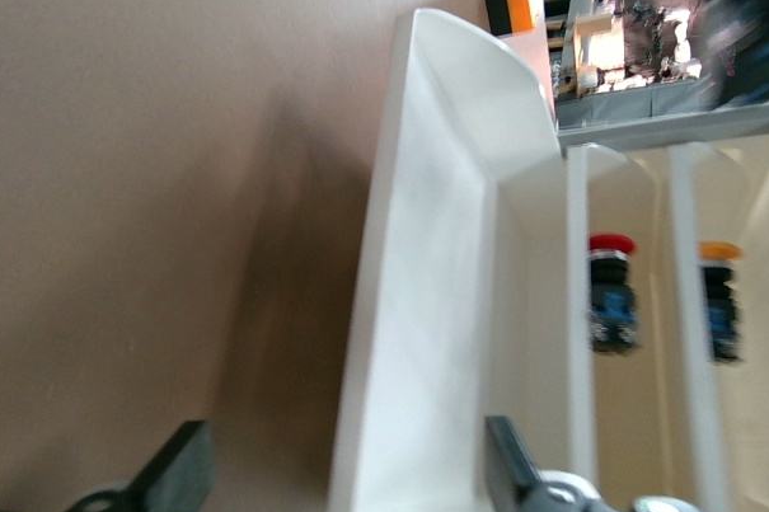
can u tell if the red-capped button seen at x=622, y=243 is left or right of gripper
A) right B) left
A) right
If the hand keeps moving straight where it points, how far until the fingertips are level with the red-capped button seen at x=622, y=243?
A) 3.5 inches B) 6.8 inches
B) 6.8 inches
Up-down offset from the TCP line to the red-capped button seen at x=622, y=243, per the wrist camera?
A) down by 1.9 inches B) up by 1.9 inches
B) up by 1.9 inches
